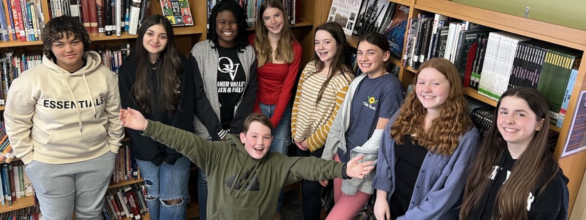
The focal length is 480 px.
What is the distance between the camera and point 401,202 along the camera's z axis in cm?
248

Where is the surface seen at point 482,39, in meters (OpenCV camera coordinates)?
(0.89, -0.33, 2.24)

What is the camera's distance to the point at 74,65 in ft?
8.20

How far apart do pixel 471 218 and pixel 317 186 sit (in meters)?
1.07

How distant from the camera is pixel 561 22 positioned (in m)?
2.22

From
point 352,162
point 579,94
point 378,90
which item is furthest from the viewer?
point 378,90

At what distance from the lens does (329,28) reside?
276 cm

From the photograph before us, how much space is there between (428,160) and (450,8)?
0.74m

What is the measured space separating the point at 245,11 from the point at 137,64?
2.82 ft

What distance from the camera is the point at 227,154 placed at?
2383mm

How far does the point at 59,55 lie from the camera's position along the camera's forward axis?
7.89 ft

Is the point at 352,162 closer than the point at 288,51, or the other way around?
the point at 352,162

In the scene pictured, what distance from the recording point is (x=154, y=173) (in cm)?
287

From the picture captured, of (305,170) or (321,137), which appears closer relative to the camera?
(305,170)

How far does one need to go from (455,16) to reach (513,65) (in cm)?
36

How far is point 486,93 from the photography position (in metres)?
2.23

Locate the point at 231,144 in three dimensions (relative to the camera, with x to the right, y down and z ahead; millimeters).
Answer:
(-313, 176, 2436)

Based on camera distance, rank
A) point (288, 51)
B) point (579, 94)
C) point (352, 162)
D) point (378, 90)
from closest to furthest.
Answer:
1. point (579, 94)
2. point (352, 162)
3. point (378, 90)
4. point (288, 51)

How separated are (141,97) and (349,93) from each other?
1.16 meters

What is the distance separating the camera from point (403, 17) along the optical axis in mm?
2740

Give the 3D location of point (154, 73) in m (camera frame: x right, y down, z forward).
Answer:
(-0.78, -0.21, 2.66)

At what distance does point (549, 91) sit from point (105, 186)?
7.76ft

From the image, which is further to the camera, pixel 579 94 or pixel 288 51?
pixel 288 51
